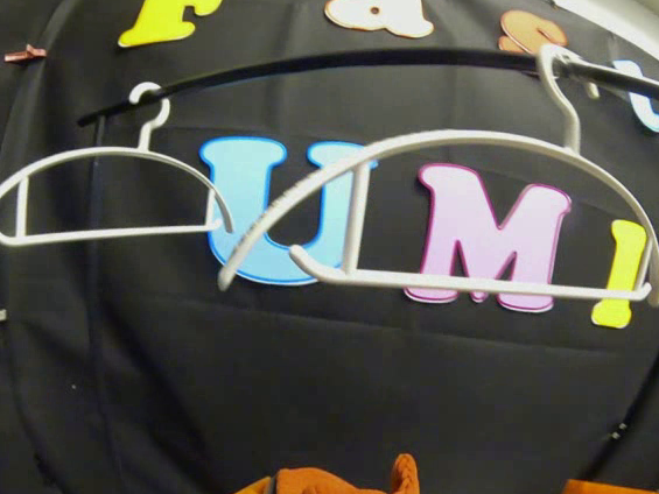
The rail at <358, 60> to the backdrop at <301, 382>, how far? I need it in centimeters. 62.2 cm.
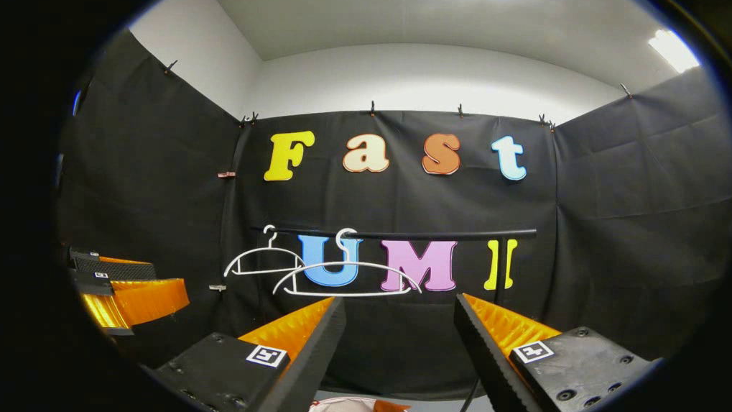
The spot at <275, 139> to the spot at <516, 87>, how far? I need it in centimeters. 188.5 cm.
